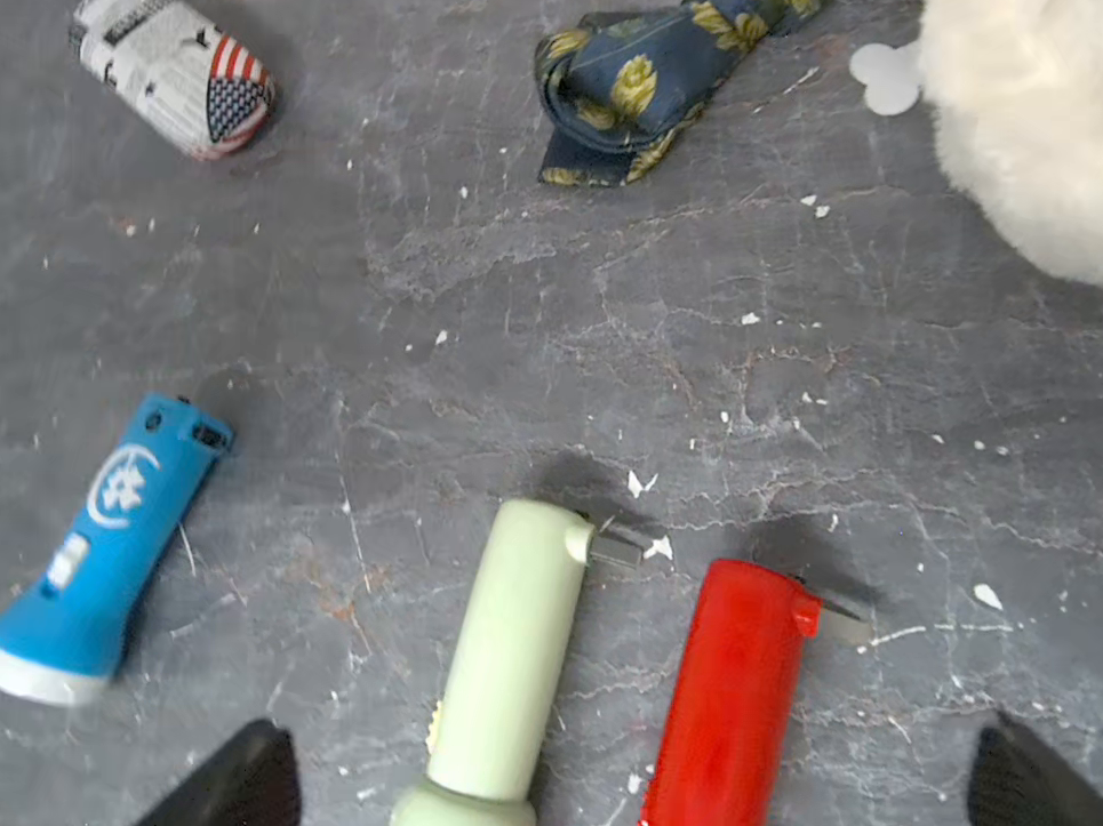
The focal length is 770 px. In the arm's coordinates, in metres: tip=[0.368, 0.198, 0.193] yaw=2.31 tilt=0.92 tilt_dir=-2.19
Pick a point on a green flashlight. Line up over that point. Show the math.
Green flashlight: at (502, 675)
Going straight down, the gripper lands at: (782, 721)
Gap right in the picture ≈ -0.090 m
Gap up in the picture ≈ 0.011 m
Picture right, in the arm's axes = (cos(yaw), sin(yaw)) = (cos(2.31), sin(2.31)) = (-0.674, 0.739)
Picture up, in the arm's axes = (-sin(yaw), cos(yaw)) = (-0.739, -0.674)
Move = gap right × picture right + gap up × picture up = -0.090 × (-0.674, 0.739) + 0.011 × (-0.739, -0.674) = (0.053, -0.074) m
New position = tip + move = (0.368, 0.198) + (0.053, -0.074) = (0.421, 0.124) m
Distance to move = √(0.053² + (-0.074)²) = 0.091 m
Lined up to begin with (within 0.02 m)? 0.091 ≥ 0.02, so no
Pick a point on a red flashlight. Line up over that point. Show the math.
Red flashlight: at (718, 735)
Going straight down, the gripper lands at: (782, 721)
Gap right in the picture ≈ -0.018 m
Gap up in the picture ≈ -0.004 m
Picture right, in the arm's axes = (cos(yaw), sin(yaw)) = (cos(2.31), sin(2.31)) = (-0.674, 0.739)
Picture up, in the arm's axes = (-sin(yaw), cos(yaw)) = (-0.739, -0.674)
Move = gap right × picture right + gap up × picture up = -0.018 × (-0.674, 0.739) + (-0.004) × (-0.739, -0.674) = (0.015, -0.011) m
New position = tip + move = (0.368, 0.198) + (0.015, -0.011) = (0.383, 0.187) m
Distance to move = √(0.015² + (-0.011)²) = 0.019 m
Lined up to begin with (within 0.02 m)? 0.019 < 0.02, so yes
